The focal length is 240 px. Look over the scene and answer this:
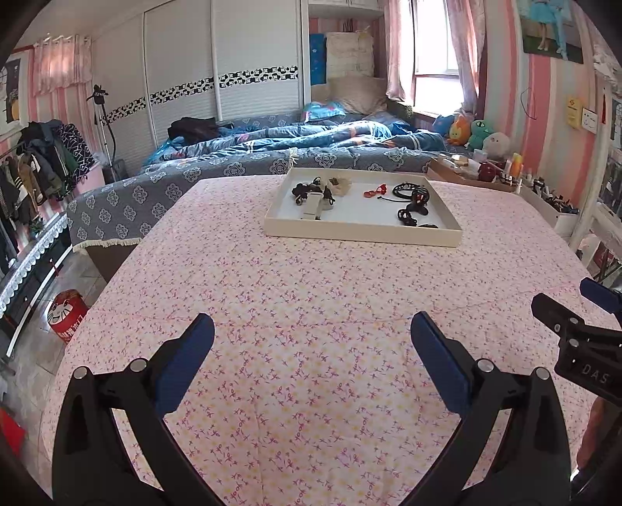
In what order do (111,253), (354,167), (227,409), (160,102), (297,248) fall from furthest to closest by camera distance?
(160,102), (111,253), (354,167), (297,248), (227,409)

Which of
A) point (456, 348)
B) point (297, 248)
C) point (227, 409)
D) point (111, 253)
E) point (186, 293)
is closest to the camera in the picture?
point (456, 348)

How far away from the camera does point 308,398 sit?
18.9 centimetres

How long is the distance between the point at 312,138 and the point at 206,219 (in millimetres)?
1139

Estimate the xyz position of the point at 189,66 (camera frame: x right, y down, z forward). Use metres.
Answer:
(-1.414, -2.110, 1.921)

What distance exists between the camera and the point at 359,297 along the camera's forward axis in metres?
0.286

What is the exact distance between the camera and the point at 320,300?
0.935ft

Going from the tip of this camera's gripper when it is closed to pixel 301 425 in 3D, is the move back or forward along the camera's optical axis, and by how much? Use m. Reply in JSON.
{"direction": "forward", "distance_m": 0.037}

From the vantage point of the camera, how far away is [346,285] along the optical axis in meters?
0.302

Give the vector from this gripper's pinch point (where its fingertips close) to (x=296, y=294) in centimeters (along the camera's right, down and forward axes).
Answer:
(-1.8, 2.2, 16.2)

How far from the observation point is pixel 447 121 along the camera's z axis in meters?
1.287

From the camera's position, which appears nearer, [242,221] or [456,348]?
[456,348]

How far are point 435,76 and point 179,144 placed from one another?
245.0 centimetres

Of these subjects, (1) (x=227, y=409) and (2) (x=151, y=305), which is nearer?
(1) (x=227, y=409)

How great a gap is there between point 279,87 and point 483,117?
209.9 centimetres

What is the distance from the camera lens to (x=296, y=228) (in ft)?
1.223

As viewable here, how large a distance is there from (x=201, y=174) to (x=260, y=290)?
72.3 centimetres

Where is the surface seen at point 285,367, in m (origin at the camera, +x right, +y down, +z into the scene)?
(-0.025, 0.117, 0.216)

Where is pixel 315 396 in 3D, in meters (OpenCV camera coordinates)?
(0.004, 0.136, 0.191)

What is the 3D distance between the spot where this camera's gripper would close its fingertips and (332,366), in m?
0.120

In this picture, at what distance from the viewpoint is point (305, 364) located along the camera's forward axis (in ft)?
0.718

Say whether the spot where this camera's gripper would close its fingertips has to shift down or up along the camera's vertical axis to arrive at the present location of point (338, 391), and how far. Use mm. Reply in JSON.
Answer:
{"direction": "down", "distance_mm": 98}

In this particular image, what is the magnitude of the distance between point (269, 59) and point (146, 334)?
111.50 inches

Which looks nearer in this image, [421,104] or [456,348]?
[456,348]

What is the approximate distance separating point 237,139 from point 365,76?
71.38 inches

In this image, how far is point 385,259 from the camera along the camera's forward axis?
34.2 cm

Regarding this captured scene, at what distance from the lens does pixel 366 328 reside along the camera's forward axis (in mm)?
250
